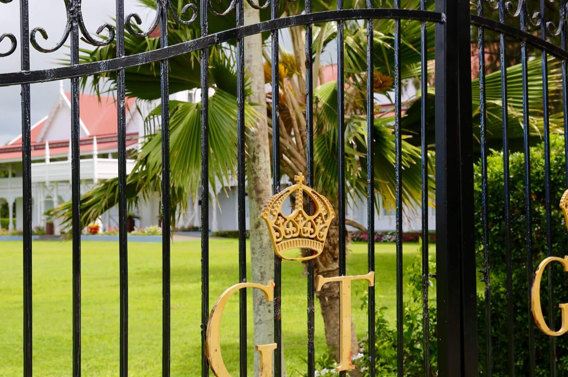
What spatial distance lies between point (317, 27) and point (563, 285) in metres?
3.23

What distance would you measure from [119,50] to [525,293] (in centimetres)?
306

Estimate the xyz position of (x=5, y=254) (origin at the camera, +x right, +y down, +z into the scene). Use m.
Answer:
(-7.81, 1.86, 18.12)

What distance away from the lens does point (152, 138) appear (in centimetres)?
437

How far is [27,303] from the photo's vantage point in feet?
5.86

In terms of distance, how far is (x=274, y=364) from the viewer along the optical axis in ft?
6.10

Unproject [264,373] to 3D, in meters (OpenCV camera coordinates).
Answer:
(-0.06, 0.59, 2.02)

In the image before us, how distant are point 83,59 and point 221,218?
20.6m

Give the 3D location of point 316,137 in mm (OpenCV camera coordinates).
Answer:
(237, -364, 4608)

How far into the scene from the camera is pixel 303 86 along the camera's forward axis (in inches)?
206

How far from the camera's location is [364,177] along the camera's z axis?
539 centimetres

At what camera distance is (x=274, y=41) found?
2049mm

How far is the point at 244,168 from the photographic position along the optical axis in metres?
2.03

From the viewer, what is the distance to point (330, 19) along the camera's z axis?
7.30 feet

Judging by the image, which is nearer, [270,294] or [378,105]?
[270,294]

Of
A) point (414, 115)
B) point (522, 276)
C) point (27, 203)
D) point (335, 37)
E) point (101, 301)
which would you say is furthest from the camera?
point (101, 301)

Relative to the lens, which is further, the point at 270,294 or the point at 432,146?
the point at 432,146

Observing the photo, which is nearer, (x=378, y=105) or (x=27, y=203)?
(x=27, y=203)

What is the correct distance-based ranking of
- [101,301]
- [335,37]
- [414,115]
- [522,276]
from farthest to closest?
1. [101,301]
2. [335,37]
3. [414,115]
4. [522,276]

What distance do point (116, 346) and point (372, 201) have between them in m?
7.23

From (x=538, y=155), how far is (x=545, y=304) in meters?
1.07

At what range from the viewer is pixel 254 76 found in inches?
172

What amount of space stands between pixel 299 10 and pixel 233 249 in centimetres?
1366
